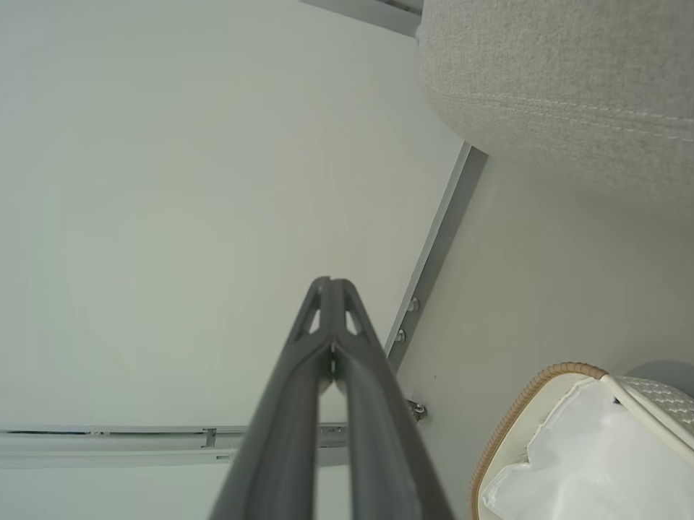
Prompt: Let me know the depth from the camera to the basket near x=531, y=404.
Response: 44.2 cm.

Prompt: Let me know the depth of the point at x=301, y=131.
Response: 66.3 cm.

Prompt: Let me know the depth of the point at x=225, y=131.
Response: 63.2 cm.

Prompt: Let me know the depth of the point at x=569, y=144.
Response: 22.7 cm.

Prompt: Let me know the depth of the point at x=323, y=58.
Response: 61.9 cm.

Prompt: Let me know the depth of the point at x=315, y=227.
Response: 75.6 cm.

